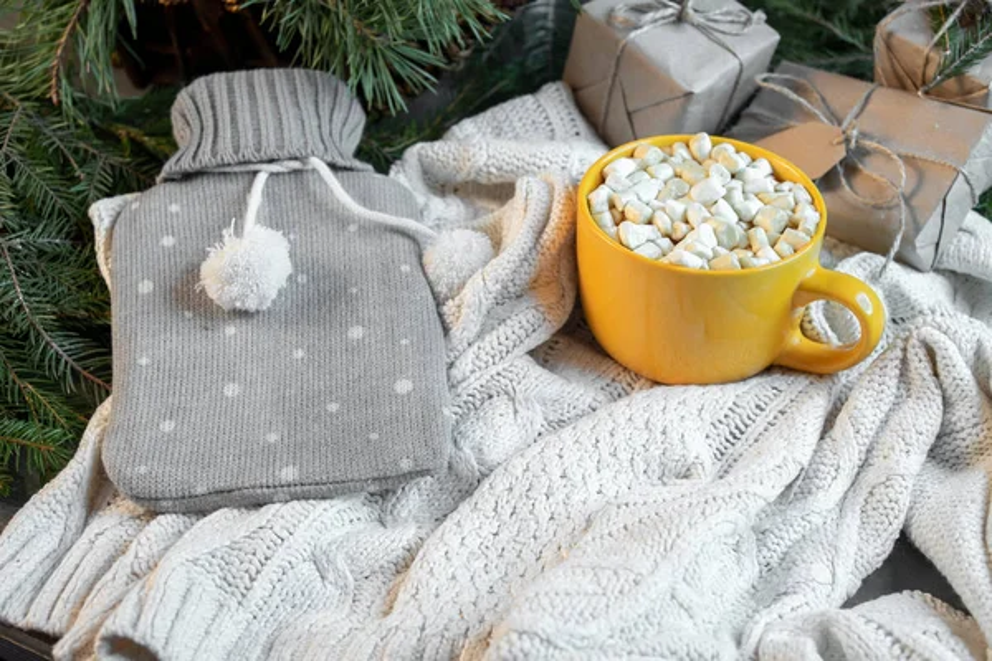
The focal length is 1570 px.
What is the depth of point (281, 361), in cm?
83.4
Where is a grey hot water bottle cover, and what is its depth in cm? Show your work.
Pixel: (293, 351)
Opposite edges: (270, 70), (273, 499)
Apparent size = √((273 − 270)² + (499 − 70)²) = 429 px
Real size ≈ 22.9 cm
Depth = focal length × real size / apparent size = 1570 × 22.9 / 429 = 83.8 cm
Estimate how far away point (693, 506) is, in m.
0.769
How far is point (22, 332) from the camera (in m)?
0.896
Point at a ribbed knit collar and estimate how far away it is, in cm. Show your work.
Pixel: (265, 121)
Opposite edges: (172, 126), (364, 114)
Apparent size = √((364 − 172)² + (126 − 114)²) = 192 px
Real size ≈ 11.1 cm
Depth = focal length × real size / apparent size = 1570 × 11.1 / 192 = 90.8 cm
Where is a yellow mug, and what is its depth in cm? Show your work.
Pixel: (713, 301)
Opposite edges: (581, 275), (882, 331)
Apparent size = √((882 − 581)² + (331 − 275)²) = 306 px
Real size ≈ 16.0 cm
Depth = focal length × real size / apparent size = 1570 × 16.0 / 306 = 82.1 cm
